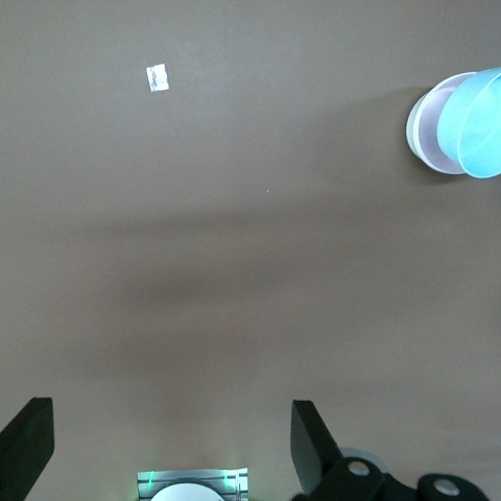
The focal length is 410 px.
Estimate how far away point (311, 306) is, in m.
0.61
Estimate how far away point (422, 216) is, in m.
0.57
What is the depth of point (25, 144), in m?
0.55
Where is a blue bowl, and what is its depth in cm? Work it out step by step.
Position in the image: (482, 115)
Edges: (483, 71), (483, 177)
Span in the image = 177 - 71 = 106 px
Actual span ~ 11.8 cm
Distance from the camera = focal length * actual span / span in the image = 410 * 11.8 / 106 = 45.6 cm
